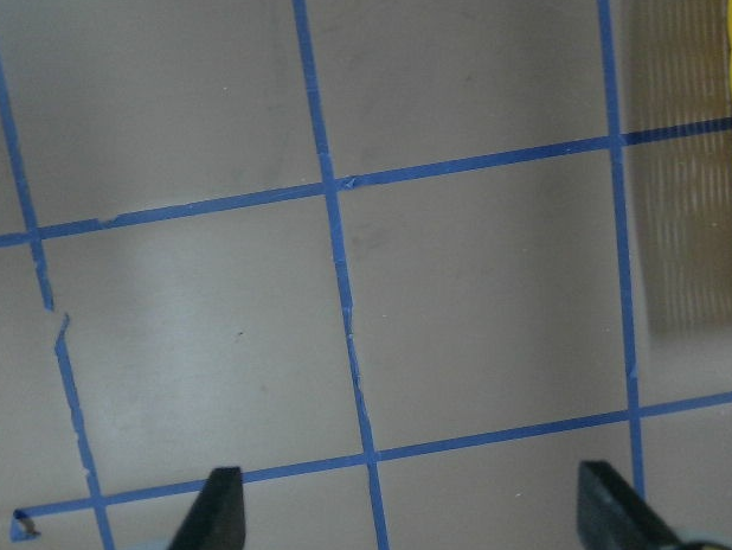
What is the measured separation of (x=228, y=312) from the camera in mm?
466

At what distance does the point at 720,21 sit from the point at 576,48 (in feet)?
0.396

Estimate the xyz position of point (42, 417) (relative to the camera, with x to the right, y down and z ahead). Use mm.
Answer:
(-282, 124, 477)

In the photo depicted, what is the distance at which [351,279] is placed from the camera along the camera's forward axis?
464 millimetres

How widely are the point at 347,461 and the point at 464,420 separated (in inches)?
4.37

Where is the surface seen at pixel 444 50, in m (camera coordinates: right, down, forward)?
(0.063, -0.180, 0.437)

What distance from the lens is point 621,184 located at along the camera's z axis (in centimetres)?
45.7

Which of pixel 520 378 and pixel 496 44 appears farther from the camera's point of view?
pixel 520 378

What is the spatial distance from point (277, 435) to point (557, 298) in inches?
10.72

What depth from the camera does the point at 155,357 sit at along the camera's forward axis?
47.1 centimetres

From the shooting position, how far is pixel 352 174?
0.451 meters

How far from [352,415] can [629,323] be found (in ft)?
0.840

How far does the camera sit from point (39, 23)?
42.7 centimetres

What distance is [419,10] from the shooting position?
16.99 inches

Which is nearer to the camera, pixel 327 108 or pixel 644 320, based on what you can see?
pixel 327 108

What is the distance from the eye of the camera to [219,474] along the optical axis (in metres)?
0.138

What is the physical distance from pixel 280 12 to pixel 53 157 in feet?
0.708

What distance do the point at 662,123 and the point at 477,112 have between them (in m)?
0.155

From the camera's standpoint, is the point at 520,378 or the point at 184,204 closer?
the point at 184,204

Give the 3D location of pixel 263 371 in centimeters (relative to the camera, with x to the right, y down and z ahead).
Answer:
(-8.9, 8.4, 47.5)

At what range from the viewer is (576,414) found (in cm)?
48.9
